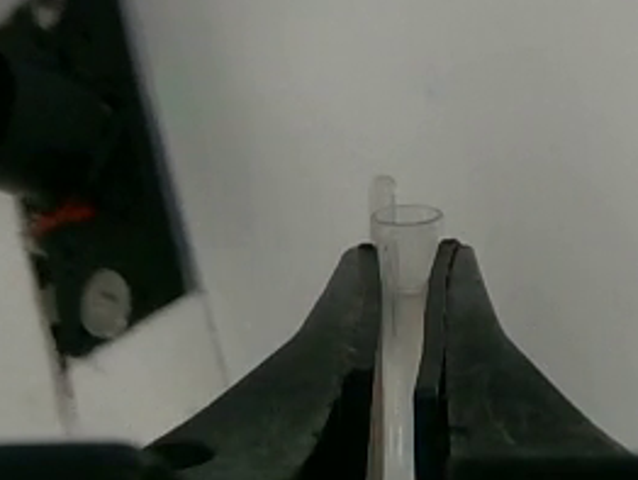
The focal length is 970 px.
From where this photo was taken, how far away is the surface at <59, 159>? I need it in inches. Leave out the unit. 17.2
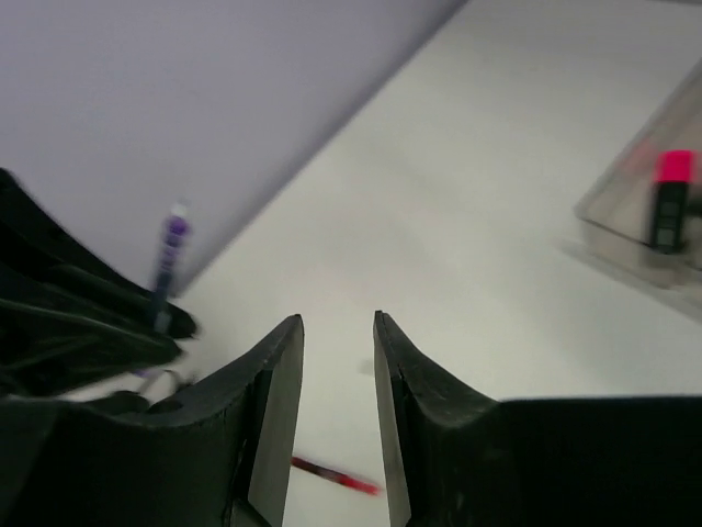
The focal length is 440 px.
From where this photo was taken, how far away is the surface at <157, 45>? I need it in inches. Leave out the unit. 19.5
